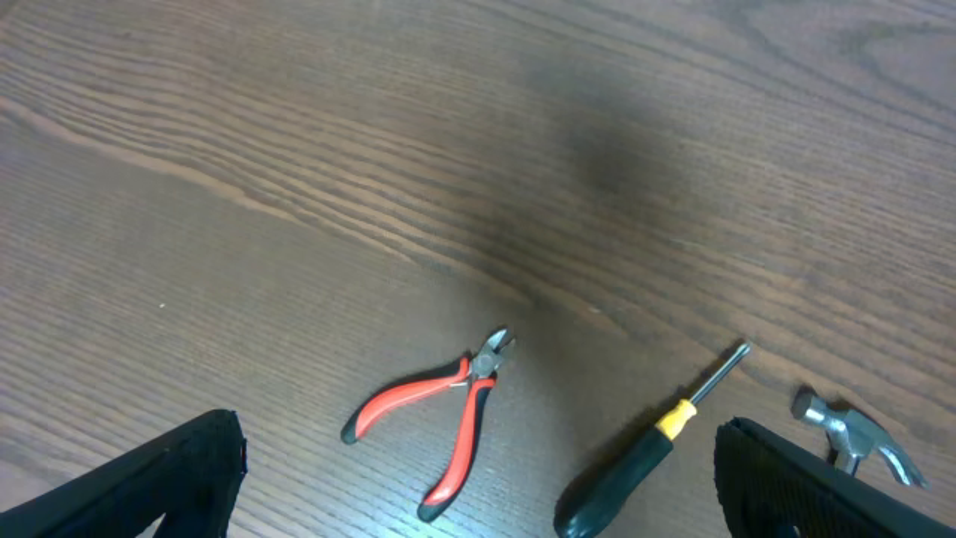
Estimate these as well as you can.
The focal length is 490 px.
Prompt: Turn the image upside down: which of the screwdriver seen at (586, 513) or the pliers seen at (469, 372) would now appear higher? Format: JSON
Response: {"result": "the screwdriver"}

Prompt: If you convert top-origin pixel y to y-up coordinates using y' = height - y, which has the larger y', the screwdriver seen at (586, 513) or the pliers seen at (469, 372)? Format: JSON
Response: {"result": "the pliers"}

